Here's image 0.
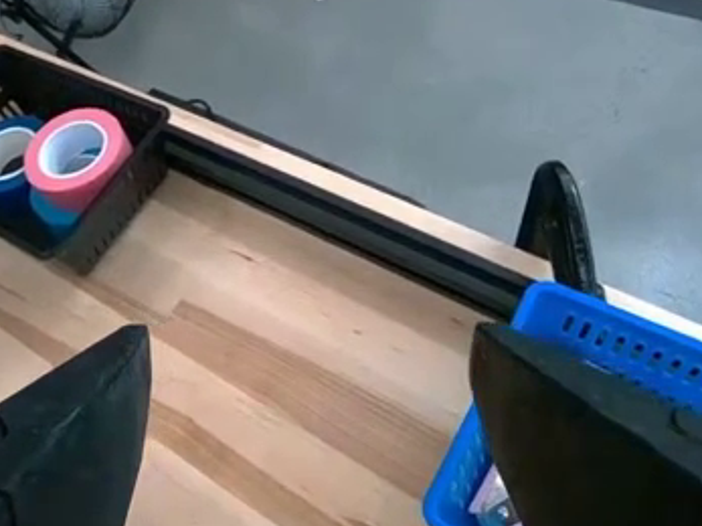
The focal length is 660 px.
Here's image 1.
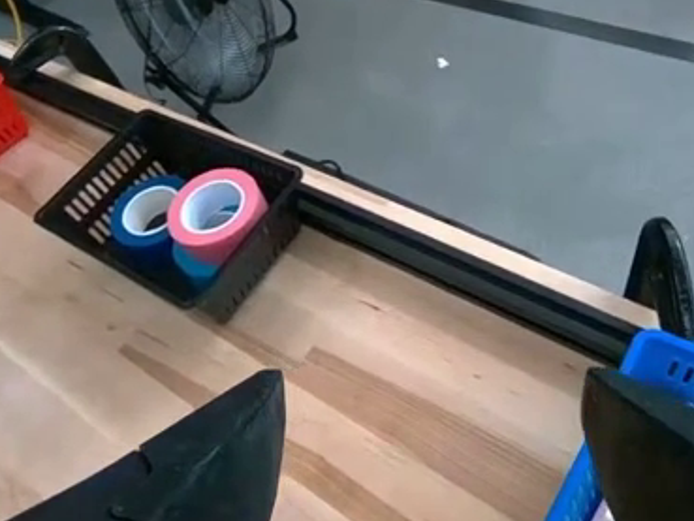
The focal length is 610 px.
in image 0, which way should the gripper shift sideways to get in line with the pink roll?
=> Left
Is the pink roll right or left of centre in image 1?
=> Left
